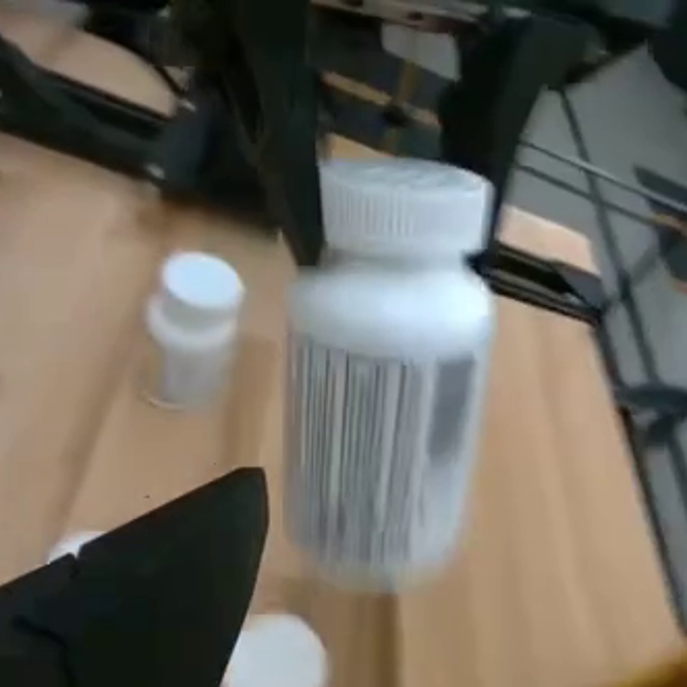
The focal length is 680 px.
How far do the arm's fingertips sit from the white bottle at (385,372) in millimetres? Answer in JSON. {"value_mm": 89}
